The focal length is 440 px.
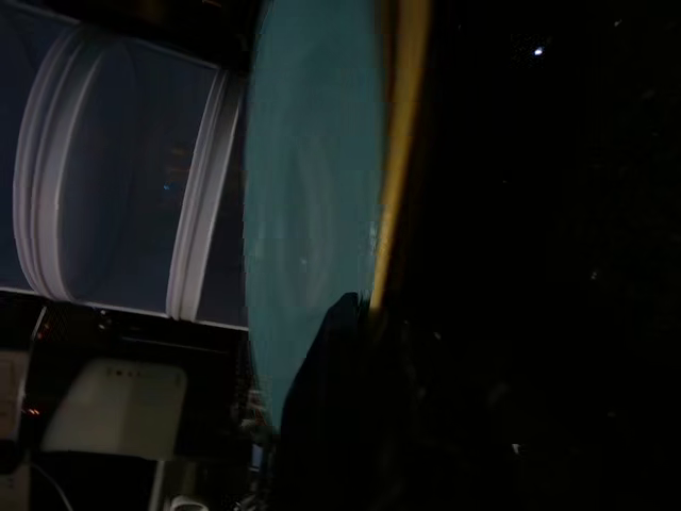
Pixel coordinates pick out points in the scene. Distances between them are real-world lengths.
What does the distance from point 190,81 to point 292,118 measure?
0.593 ft

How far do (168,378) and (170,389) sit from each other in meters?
0.012

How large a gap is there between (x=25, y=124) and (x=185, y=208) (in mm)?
110

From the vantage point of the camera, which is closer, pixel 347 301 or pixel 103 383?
pixel 347 301

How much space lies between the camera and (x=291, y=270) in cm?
19.6

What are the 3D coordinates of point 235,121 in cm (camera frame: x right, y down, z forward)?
(-8.1, -9.7, 32.0)

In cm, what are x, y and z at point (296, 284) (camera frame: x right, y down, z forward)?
(-2.1, 1.5, 19.1)

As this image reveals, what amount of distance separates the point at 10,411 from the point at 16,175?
0.301 meters

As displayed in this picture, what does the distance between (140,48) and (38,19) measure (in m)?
0.064

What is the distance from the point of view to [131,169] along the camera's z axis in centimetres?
32.4

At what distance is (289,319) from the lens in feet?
0.620

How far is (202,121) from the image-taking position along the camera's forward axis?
31.7cm

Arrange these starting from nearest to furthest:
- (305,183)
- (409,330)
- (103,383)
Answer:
(409,330) → (305,183) → (103,383)

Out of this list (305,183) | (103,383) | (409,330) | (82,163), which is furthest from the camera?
(103,383)

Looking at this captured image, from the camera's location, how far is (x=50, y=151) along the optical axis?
284 mm

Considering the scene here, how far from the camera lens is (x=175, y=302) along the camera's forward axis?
1.187 feet

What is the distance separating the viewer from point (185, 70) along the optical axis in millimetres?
331

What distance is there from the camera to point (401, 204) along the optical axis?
7.3 centimetres

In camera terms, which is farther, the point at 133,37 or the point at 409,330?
the point at 133,37

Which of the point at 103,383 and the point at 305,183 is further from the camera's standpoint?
the point at 103,383

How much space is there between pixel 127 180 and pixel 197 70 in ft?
0.329

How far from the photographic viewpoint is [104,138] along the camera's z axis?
307mm

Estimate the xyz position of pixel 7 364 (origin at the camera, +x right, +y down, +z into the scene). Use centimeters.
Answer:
(-35.4, 11.9, 44.9)
